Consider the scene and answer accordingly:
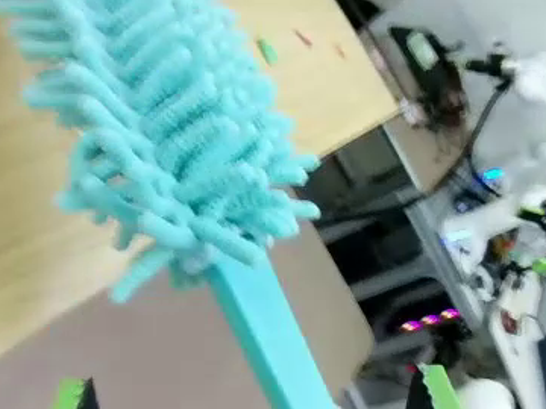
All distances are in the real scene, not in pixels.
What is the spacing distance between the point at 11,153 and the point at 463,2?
3364mm

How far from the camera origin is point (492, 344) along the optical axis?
1895 mm

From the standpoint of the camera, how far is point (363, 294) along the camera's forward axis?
2.150 m

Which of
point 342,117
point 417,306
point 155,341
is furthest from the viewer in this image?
point 417,306

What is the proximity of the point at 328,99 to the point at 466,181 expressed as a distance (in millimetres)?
1949

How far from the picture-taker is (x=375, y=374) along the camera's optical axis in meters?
2.492

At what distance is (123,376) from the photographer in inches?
25.77

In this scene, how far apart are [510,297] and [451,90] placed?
98.7cm

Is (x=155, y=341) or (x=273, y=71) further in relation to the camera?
(x=155, y=341)

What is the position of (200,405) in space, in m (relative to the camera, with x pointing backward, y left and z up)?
(-0.723, 0.099, -0.277)

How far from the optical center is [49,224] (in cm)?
28.9

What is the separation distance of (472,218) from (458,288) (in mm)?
259

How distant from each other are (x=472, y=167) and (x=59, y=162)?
2487 mm

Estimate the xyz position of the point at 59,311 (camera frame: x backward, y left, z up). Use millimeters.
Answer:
(-274, 113, -56)

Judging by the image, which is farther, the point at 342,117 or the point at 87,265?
the point at 342,117

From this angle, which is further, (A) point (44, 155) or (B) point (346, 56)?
(B) point (346, 56)

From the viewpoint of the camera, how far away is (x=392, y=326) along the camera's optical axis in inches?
95.25

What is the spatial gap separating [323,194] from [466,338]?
1156mm

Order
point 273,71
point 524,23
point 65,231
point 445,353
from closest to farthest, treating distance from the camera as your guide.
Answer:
point 65,231 → point 273,71 → point 445,353 → point 524,23

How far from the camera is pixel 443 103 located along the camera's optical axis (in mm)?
2278

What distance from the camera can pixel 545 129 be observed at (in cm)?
297.4

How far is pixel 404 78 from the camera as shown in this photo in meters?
2.080

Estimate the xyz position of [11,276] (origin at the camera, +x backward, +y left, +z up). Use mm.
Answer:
(-260, 135, -35)
